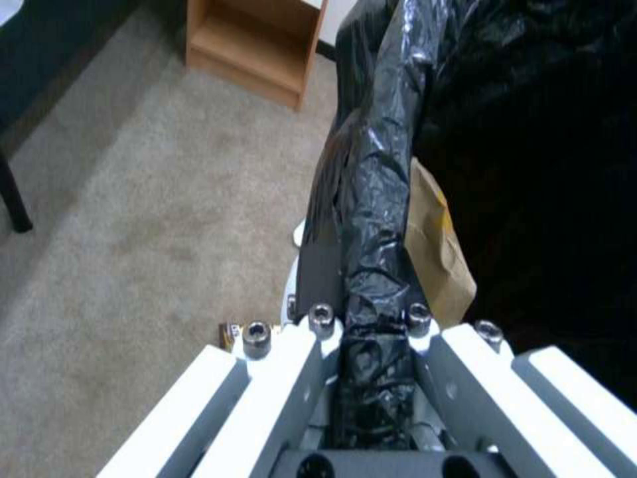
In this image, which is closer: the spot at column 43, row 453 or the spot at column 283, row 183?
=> The spot at column 43, row 453.
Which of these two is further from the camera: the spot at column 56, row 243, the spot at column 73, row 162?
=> The spot at column 73, row 162.
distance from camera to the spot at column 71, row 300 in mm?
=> 591 mm.
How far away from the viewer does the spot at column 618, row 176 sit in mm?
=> 189 mm.
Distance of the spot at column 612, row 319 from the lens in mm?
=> 197 mm.
